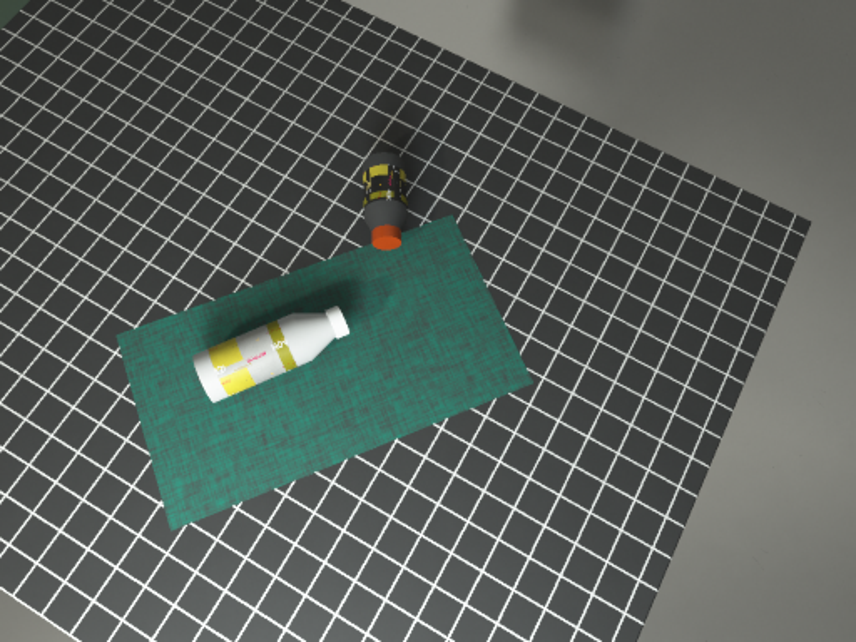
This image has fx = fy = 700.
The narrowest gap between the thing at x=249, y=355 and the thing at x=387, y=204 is 0.078 m.
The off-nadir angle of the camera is 21°.
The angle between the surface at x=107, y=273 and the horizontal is 0°.
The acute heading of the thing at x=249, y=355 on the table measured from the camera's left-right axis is 25°.
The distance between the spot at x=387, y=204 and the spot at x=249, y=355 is 0.204 m.
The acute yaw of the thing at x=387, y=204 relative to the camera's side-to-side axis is 87°.
